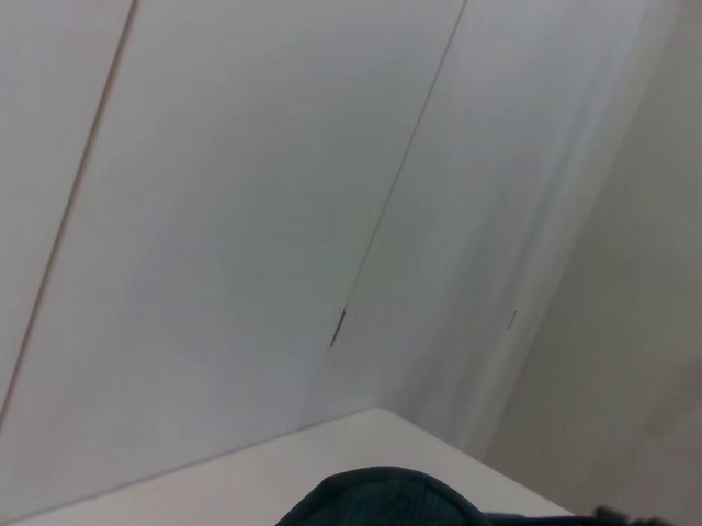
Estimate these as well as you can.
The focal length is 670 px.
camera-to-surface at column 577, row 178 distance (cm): 139
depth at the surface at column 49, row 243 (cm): 36
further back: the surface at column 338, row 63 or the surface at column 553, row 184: surface at column 553, row 184
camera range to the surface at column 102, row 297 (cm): 41
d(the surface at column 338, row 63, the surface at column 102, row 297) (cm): 26
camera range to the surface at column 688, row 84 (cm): 161
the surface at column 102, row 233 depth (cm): 39
